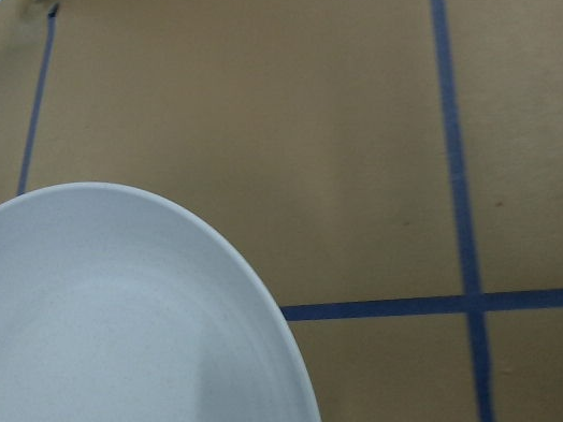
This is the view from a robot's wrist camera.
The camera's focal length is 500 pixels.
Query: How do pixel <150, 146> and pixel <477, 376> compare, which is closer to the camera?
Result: Pixel <477, 376>
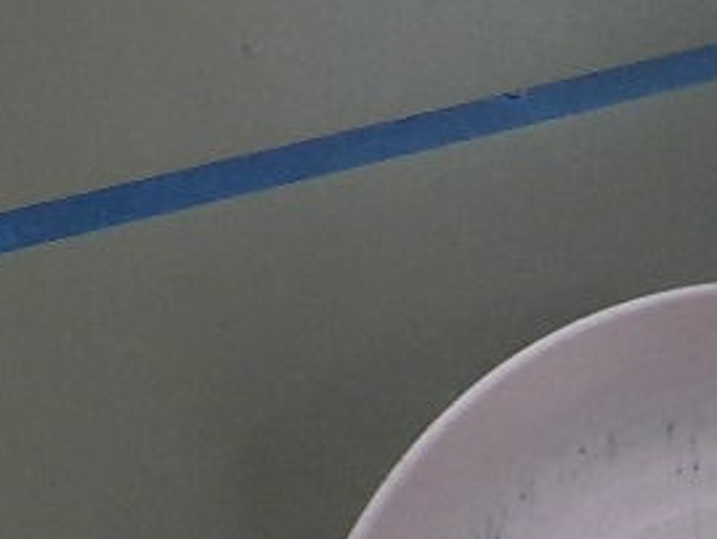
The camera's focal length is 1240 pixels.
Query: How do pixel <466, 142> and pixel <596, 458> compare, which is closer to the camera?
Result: Pixel <596, 458>
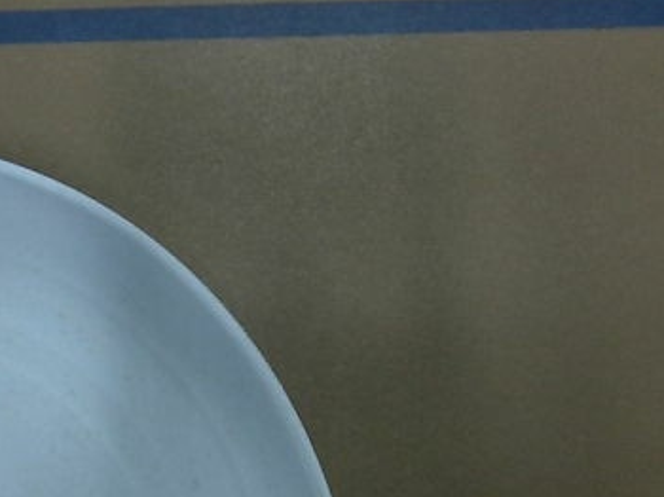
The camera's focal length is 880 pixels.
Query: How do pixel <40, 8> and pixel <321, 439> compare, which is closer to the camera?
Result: Pixel <321, 439>
